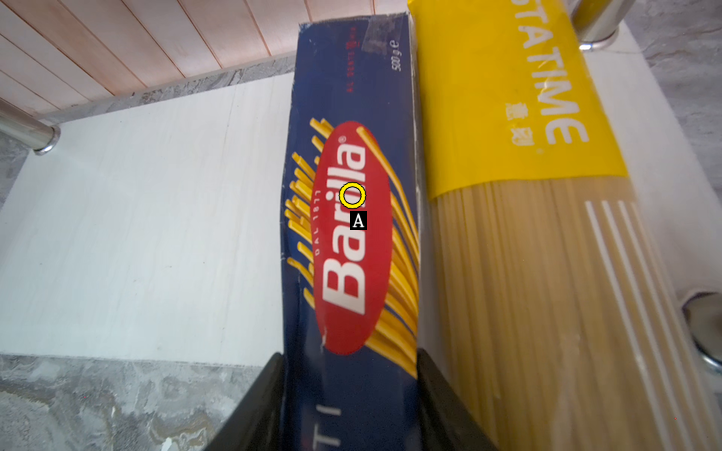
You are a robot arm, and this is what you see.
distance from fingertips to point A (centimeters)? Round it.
About 6 cm straight-line.

